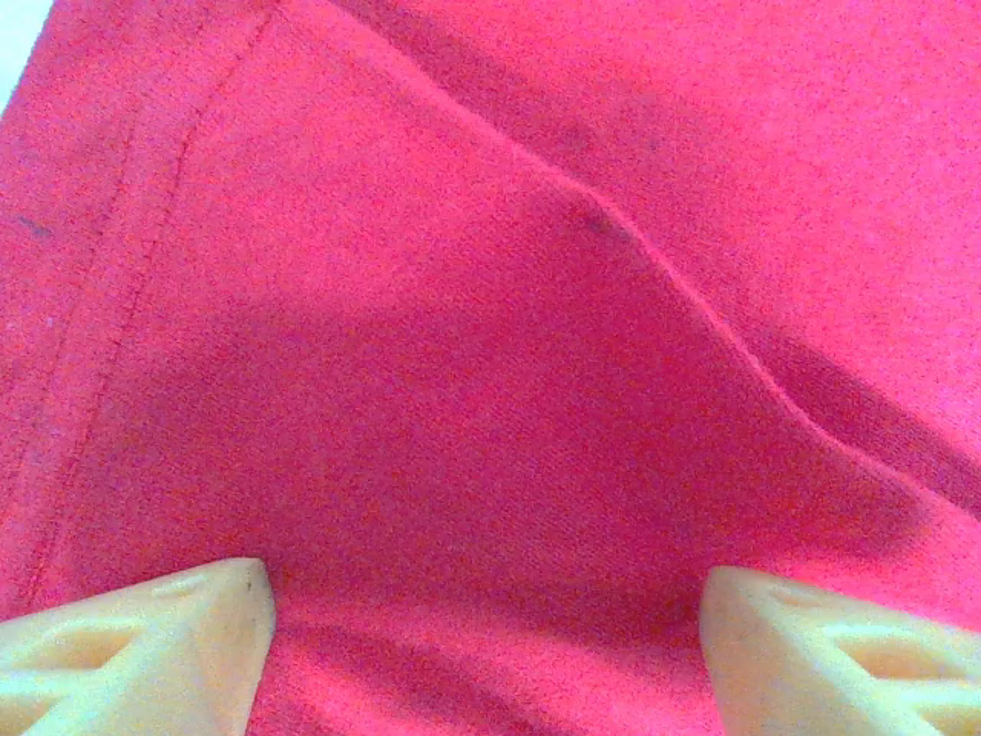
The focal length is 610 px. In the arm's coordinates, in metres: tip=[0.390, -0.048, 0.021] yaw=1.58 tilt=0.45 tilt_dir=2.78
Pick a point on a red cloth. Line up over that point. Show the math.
Red cloth: at (498, 318)
Going straight down, the gripper lands at: (483, 588)
Offset right in the image ~ 0.002 m
Offset up in the image ~ 0.043 m
Image right, in the arm's axes = (cos(yaw), sin(yaw)) = (cos(1.58), sin(1.58)) = (-0.009, 1.000)
Image up, in the arm's axes = (-sin(yaw), cos(yaw)) = (-1.000, -0.009)
Move = offset right * image right + offset up * image up = 0.002 * (-0.009, 1.000) + 0.043 * (-1.000, -0.009) = (-0.043, 0.002) m
Target = tip + move = (0.390, -0.048) + (-0.043, 0.002) = (0.347, -0.046) m
Distance to move = sqrt((-0.043)**2 + 0.002**2) = 0.043 m
Lined up before moving (within 0.02 m)? 0.043 >= 0.02, so no
